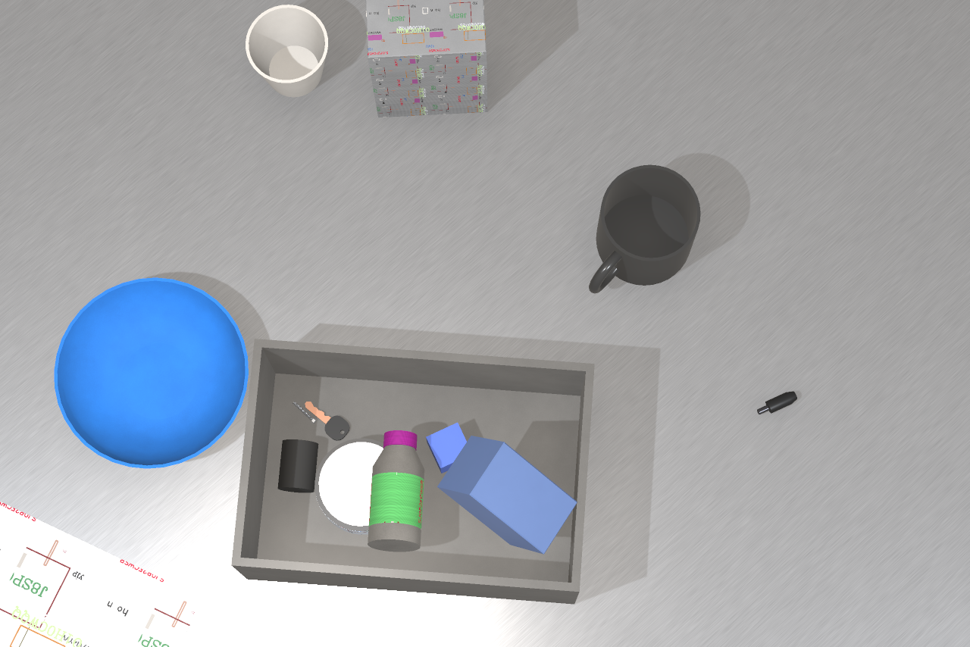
**camera to the cylinder at (x=298, y=466) distance pls**
The depth is 1.93 metres.

**Quick one: depth of the block at (x=507, y=494)?**
The camera is 1.80 metres from the block at (x=507, y=494).

**Give the depth of the cube at (x=446, y=445) relative to the camera.**
1.93 metres from the camera.

**Judging from the image, how far is the bottle at (x=396, y=495) from the block at (x=507, y=494)?**
Just about 0.12 metres.

**What's the depth of the bottle at (x=396, y=495) in this frame?**
The depth is 1.87 metres.

